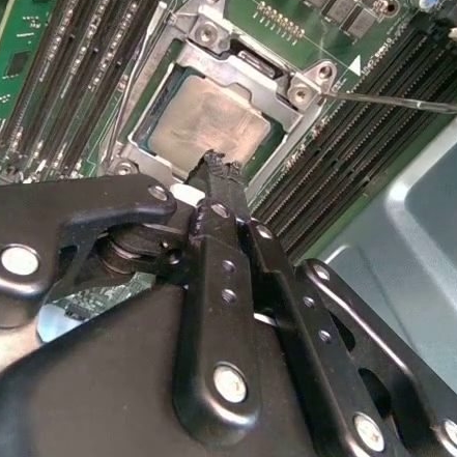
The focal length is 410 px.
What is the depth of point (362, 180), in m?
0.196
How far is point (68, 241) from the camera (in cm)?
8.7
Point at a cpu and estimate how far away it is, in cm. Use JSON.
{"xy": [204, 119], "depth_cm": 17.5}
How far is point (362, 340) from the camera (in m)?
0.101
